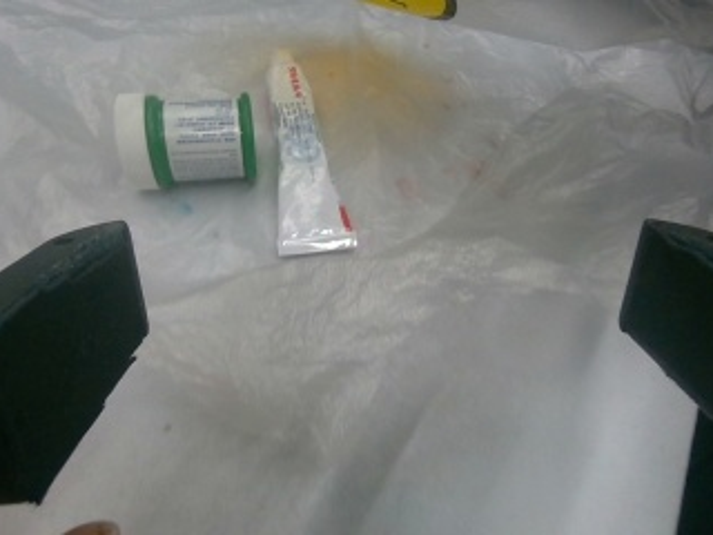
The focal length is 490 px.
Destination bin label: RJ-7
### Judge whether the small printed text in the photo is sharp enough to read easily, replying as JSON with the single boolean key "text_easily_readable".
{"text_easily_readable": false}

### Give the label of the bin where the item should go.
The item should go in the bin labeled RJ-7.

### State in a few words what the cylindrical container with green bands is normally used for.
Storing small contents

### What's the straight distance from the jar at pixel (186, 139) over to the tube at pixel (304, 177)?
0.054 metres

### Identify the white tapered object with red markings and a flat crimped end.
It is a squeeze tube.

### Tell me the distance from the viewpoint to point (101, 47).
0.270 metres

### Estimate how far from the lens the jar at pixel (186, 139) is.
0.206 metres

